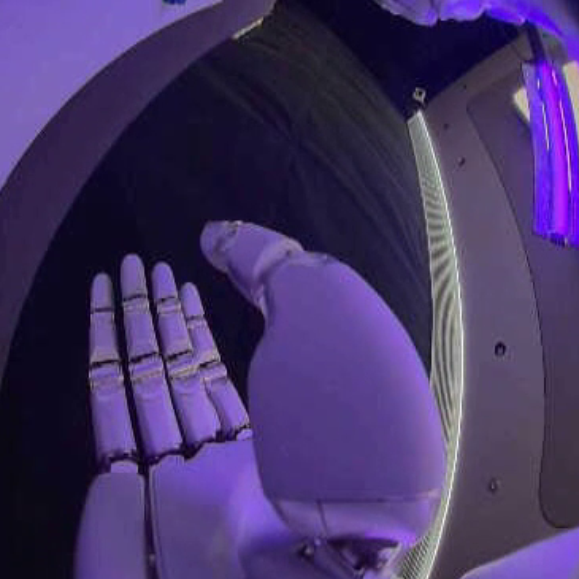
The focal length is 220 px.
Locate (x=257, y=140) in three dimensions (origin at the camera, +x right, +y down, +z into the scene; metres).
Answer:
(-0.112, -0.477, 0.787)

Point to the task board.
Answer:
[59,45]

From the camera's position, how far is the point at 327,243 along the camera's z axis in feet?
2.967

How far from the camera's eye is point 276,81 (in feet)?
3.044

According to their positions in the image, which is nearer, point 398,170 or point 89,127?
point 89,127

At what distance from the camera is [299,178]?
2.874ft

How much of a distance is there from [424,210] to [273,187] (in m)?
1.680

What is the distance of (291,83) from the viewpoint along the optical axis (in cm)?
99.0

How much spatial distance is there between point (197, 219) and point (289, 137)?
557 mm

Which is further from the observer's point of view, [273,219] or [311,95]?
[311,95]

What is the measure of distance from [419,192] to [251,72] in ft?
5.549

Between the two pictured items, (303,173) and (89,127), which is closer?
(89,127)

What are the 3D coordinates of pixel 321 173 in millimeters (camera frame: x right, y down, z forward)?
(155, -433, 968)

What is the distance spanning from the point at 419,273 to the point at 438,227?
53.7cm

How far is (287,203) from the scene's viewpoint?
0.813 meters

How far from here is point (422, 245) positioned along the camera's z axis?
5.230ft

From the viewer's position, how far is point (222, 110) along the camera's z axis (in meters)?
0.718

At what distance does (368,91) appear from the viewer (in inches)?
64.55
